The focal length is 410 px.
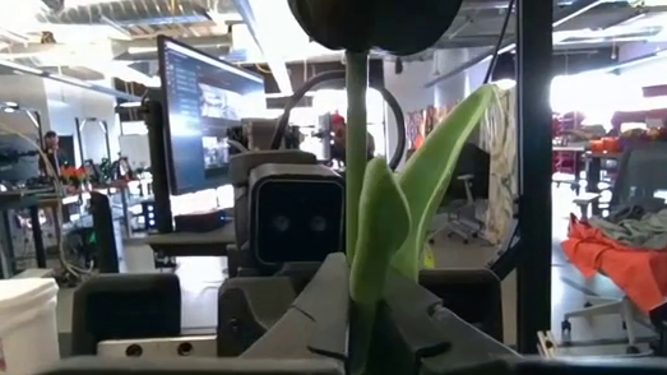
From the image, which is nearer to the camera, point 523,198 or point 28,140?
point 523,198

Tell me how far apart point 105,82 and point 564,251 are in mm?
5196

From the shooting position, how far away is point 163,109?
1.08 metres

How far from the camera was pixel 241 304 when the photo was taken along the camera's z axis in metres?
0.15

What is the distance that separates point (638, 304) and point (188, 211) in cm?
225.8

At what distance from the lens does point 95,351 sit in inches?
6.12

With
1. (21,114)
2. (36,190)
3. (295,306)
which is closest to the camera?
(295,306)

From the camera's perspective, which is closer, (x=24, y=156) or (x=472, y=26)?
(x=24, y=156)

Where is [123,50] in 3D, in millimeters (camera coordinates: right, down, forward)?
(-2538, -1647, 4923)

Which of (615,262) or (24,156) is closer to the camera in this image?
(615,262)

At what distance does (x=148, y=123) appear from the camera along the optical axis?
3.934 feet

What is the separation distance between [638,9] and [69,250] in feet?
21.17

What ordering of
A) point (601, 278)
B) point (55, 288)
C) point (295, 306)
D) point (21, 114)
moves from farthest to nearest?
point (21, 114), point (601, 278), point (55, 288), point (295, 306)

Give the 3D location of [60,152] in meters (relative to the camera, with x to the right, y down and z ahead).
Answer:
(-2.859, -0.367, 4.198)

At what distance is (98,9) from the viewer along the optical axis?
405.7 cm

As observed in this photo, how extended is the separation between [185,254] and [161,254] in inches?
3.42

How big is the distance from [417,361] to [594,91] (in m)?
5.42

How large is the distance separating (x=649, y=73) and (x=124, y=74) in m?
6.05

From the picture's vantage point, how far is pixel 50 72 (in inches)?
186.83

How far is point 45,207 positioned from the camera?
3783 millimetres

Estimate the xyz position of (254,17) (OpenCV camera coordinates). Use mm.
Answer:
(-768, -1634, 4018)

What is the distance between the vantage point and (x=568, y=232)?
2654mm

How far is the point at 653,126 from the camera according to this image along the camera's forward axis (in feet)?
11.17
